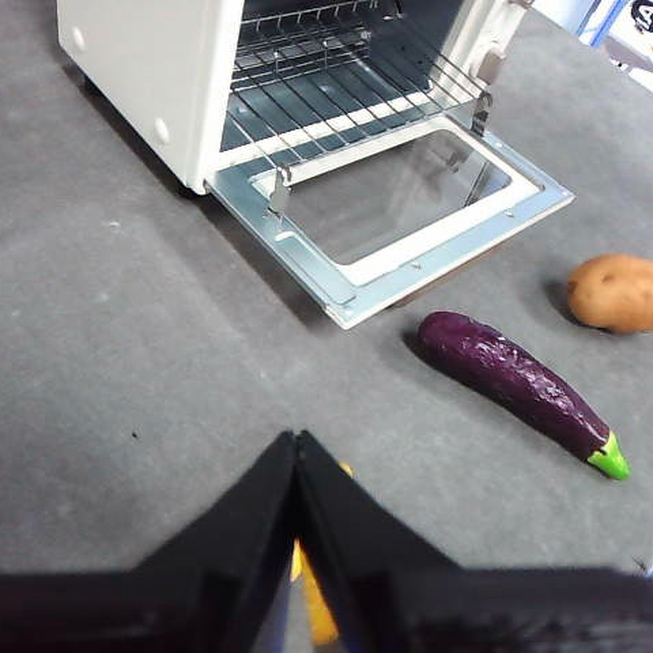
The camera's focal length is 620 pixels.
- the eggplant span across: 3.8 cm
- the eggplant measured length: 15.4 cm
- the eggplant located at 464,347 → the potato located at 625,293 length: 15.5 cm
